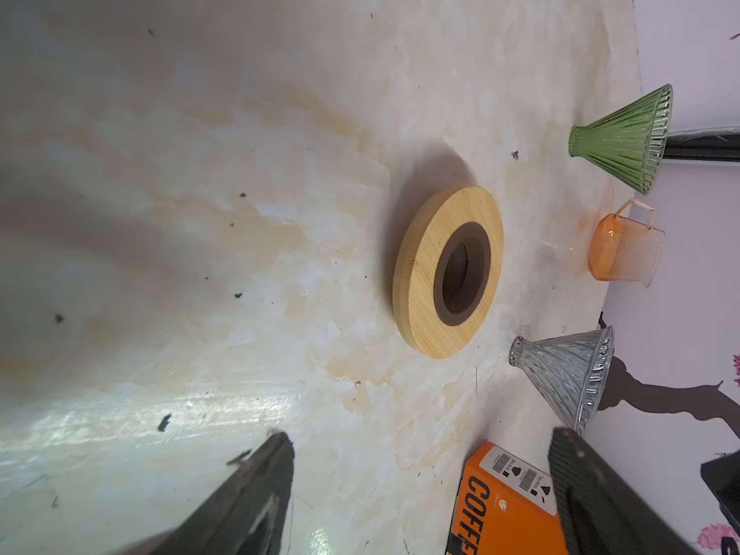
How far does the green ribbed dripper @ (624,142) lie from the point of view of this shot in m? -> Approx. 0.311 m.
For the fingers to point straight at the green ribbed dripper @ (624,142), how much horizontal and vertical travel is needed in m? -> 0.196 m right / 0.043 m up.
